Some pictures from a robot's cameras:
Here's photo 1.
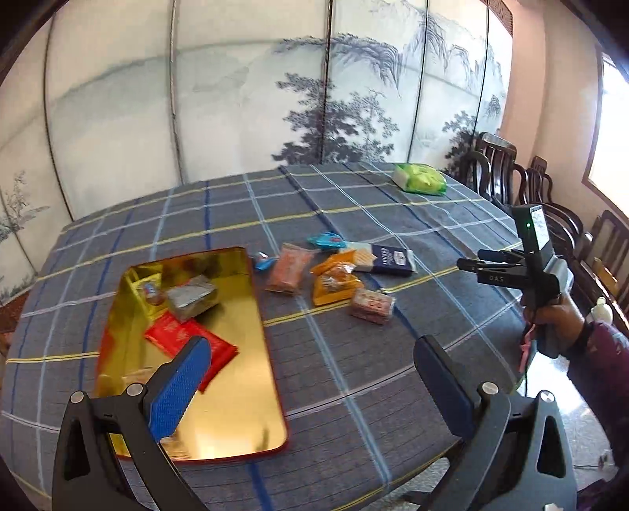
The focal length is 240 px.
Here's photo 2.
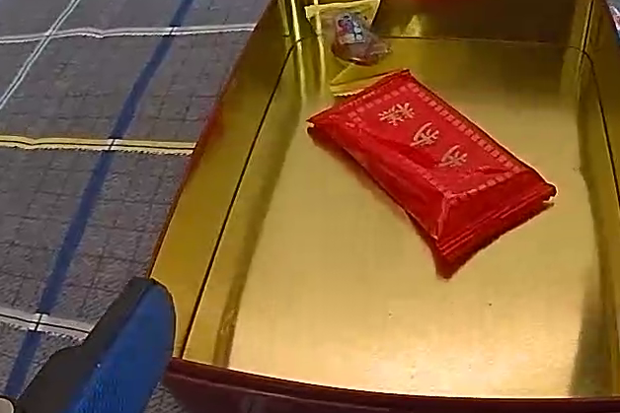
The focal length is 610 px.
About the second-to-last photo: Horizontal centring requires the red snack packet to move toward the right.
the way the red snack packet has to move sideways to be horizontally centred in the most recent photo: left.
